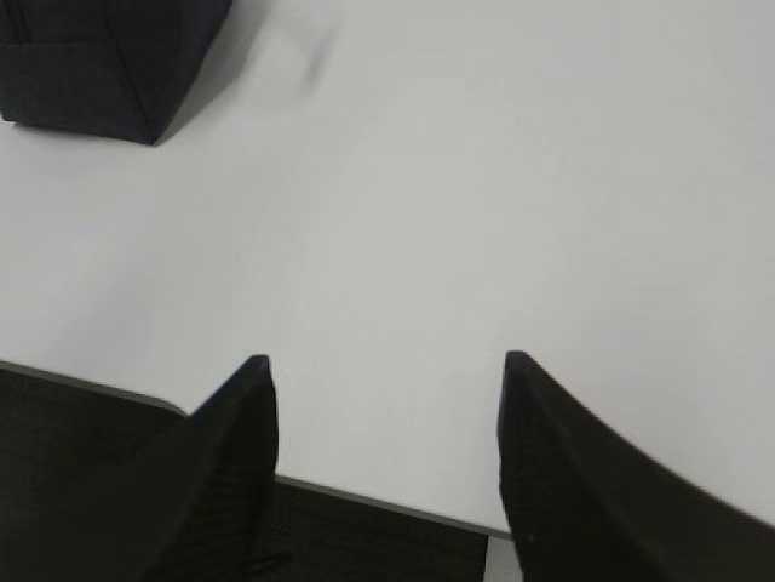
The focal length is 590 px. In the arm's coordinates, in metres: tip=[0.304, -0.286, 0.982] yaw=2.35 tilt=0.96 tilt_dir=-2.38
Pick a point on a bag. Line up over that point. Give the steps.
Bag: pixel (110, 62)
Where the gripper would land: (364, 536)
Gap right in the picture: about -0.167 m
Gap up in the picture: about 0.275 m
Picture right, in the arm's axes = (cos(yaw), sin(yaw)) = (cos(2.35), sin(2.35)) = (-0.703, 0.711)
Picture up, in the arm's axes = (-sin(yaw), cos(yaw)) = (-0.711, -0.703)
Move = gap right * picture right + gap up * picture up = -0.167 * (-0.703, 0.711) + 0.275 * (-0.711, -0.703) = (-0.078, -0.312) m
New position = tip + move = (0.304, -0.286) + (-0.078, -0.312) = (0.226, -0.598) m
Distance to move = sqrt((-0.078)^2 + (-0.312)^2) = 0.322 m
Lined up to begin with (within 0.02 m)? 0.322 >= 0.02, so no
